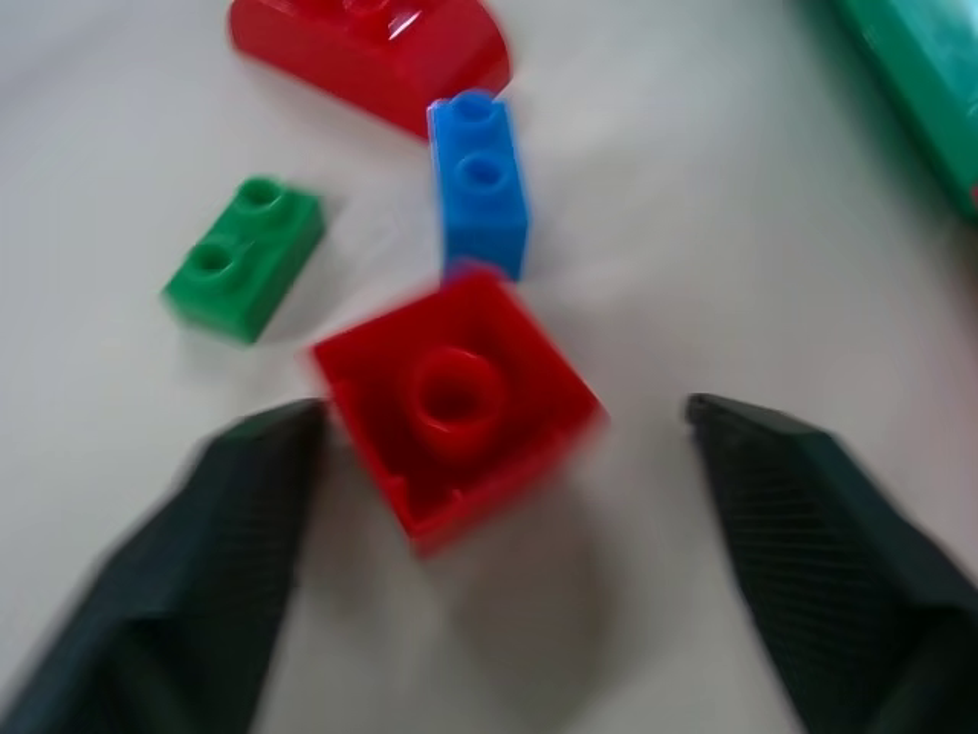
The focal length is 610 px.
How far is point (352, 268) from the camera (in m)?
0.125
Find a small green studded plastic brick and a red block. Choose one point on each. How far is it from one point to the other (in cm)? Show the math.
Small green studded plastic brick: pixel (236, 276), depth ≈ 10.8 cm
Red block: pixel (391, 57), depth ≈ 13.0 cm
Difference across the image ≈ 5.6 cm
Depth difference = 13.0 - 10.8 = 2.2 cm
Straight-line distance = √(difference across the image² + depth difference²) = √(5.6² + 2.2²) = 6.0 cm
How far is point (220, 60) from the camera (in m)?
0.153
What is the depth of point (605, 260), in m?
0.130
